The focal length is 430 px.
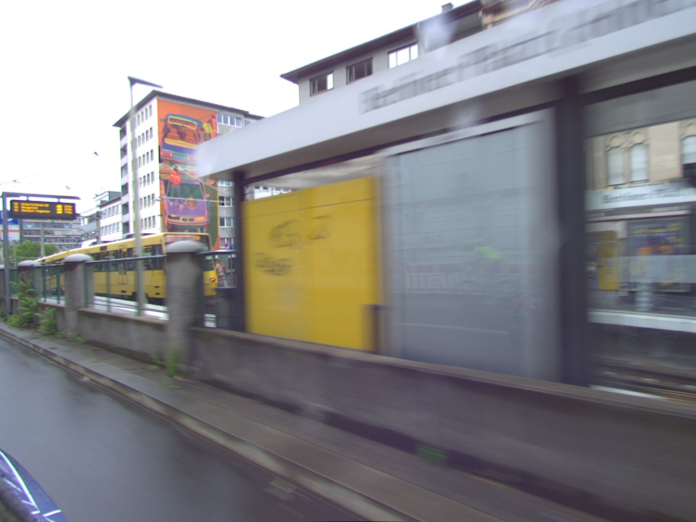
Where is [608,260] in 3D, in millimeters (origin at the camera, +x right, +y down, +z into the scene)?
(1559, -1, 2543)

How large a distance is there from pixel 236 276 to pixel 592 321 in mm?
3811

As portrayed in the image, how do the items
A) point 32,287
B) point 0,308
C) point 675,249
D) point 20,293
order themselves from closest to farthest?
point 675,249, point 32,287, point 20,293, point 0,308

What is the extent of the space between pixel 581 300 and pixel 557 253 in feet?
1.03

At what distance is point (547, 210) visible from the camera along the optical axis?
8.94 feet

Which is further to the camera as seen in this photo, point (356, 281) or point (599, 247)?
point (356, 281)

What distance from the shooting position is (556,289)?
8.91ft

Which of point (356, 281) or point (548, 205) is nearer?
point (548, 205)

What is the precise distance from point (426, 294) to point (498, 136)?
1.24 meters

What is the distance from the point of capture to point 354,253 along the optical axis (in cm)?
403

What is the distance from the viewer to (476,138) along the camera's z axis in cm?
307

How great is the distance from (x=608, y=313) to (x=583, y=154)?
3.10 feet

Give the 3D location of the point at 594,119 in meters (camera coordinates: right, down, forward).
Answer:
(1.50, -0.83, 2.58)

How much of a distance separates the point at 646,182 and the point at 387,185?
1794 millimetres

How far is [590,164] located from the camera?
8.42ft

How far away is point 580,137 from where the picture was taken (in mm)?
2613

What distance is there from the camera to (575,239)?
2.65m

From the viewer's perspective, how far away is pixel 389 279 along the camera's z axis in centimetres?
363

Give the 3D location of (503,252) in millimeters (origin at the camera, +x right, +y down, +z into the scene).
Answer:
(1083, -56, 2994)

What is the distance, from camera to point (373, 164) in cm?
513

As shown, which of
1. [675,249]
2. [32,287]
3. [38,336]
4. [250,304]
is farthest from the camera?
[32,287]

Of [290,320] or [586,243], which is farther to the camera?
[290,320]

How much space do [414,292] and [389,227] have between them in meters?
0.57
